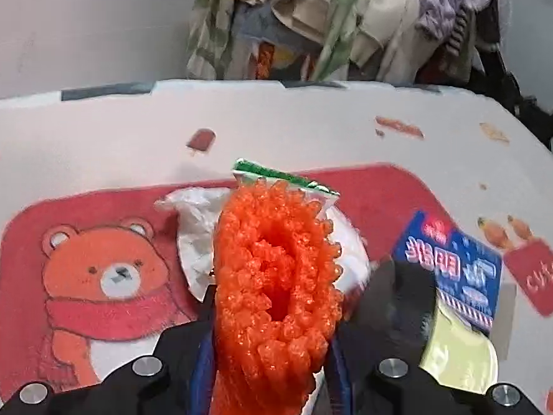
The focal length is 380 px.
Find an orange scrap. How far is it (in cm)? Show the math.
Pixel: (278, 306)
Endpoints: (215, 316), (340, 317)
Size in pixels = sqrt((340 - 215)**2 + (317 - 316)**2) = 125 px
True size ~ 3.4 cm
Depth = focal length * true size / size in pixels = 380 * 3.4 / 125 = 10.3 cm
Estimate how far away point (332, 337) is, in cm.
9.5
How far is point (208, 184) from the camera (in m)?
0.31
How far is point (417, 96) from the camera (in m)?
0.52
